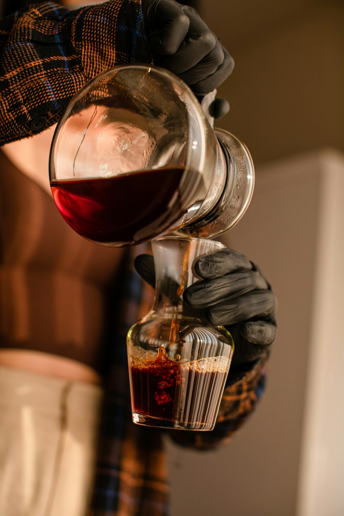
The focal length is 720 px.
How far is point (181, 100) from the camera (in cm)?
43.5
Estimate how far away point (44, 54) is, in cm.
53.0
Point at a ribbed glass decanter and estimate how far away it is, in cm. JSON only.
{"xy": [178, 346], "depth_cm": 48.3}
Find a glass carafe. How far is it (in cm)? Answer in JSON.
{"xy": [145, 161], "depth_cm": 43.2}
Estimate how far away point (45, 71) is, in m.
0.523
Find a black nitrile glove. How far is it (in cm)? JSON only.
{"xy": [230, 300], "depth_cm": 53.8}
